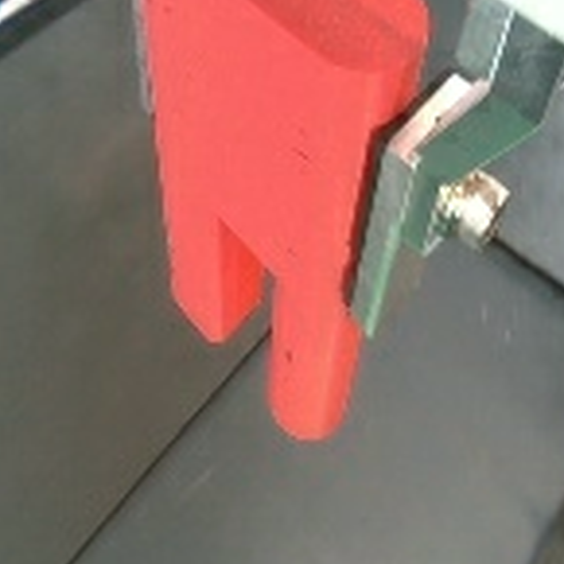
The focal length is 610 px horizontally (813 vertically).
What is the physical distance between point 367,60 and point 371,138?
0.037 ft

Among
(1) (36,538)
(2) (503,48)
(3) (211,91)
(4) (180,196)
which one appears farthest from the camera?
(1) (36,538)

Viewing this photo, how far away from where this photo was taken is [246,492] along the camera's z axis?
0.395m

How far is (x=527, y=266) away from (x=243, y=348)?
0.240 meters

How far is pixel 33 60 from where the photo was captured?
1.135ft

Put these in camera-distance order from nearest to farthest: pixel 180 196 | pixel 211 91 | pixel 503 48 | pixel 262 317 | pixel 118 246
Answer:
1. pixel 503 48
2. pixel 211 91
3. pixel 180 196
4. pixel 118 246
5. pixel 262 317

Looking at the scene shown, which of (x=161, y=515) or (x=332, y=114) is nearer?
(x=332, y=114)

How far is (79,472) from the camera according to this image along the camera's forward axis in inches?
14.18

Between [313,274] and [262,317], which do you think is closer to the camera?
[313,274]

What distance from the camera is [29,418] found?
342 mm

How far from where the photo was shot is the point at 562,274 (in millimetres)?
490

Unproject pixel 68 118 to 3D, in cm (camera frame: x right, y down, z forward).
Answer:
(-12.8, -7.4, 35.8)

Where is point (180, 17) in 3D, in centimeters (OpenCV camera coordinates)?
(-2.1, -4.2, 12.7)

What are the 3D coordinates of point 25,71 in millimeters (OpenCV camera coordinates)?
(-148, -91, 343)

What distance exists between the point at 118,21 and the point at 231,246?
255 millimetres

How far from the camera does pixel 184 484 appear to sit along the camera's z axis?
0.394 m

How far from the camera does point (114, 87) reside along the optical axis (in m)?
0.377

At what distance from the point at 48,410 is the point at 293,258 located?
261 millimetres

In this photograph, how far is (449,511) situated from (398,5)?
1.103 feet

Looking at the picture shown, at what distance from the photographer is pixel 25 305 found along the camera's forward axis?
0.341 meters

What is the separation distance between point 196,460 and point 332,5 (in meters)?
0.325

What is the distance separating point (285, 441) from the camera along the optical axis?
41.5 cm

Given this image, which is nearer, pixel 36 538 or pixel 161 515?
pixel 36 538
